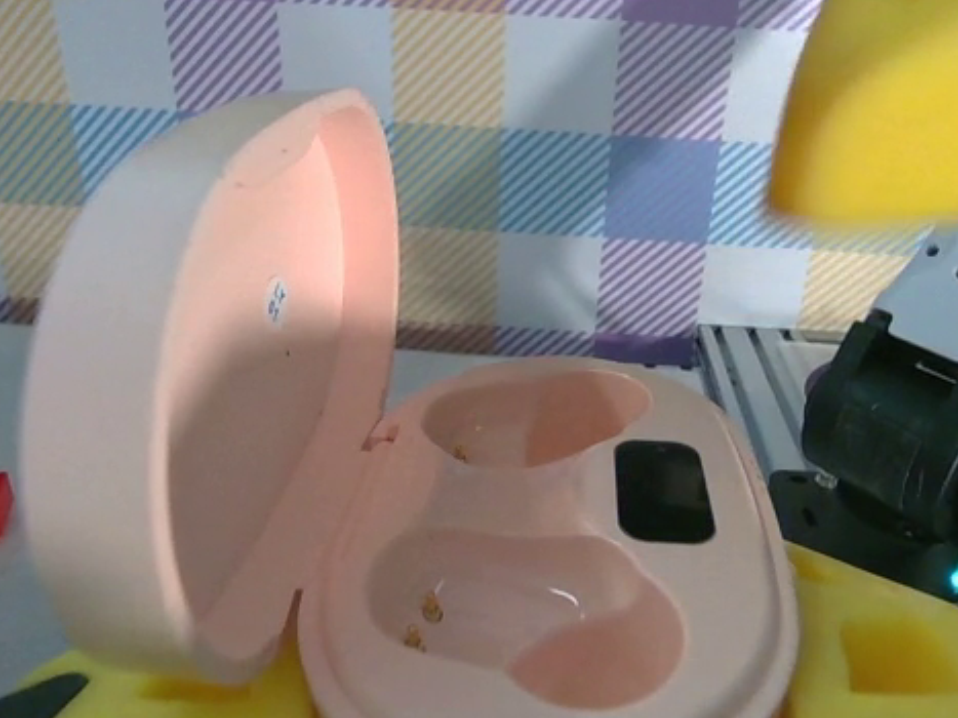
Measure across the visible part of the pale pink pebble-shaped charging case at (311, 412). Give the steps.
Real size ≈ 5.4 cm
Edges: (45, 297), (796, 623)
Size in pixels = √((796 - 45)² + (623 - 297)²) = 819 px
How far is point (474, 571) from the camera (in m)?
0.06
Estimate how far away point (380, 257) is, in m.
0.09
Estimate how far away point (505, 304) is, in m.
0.71
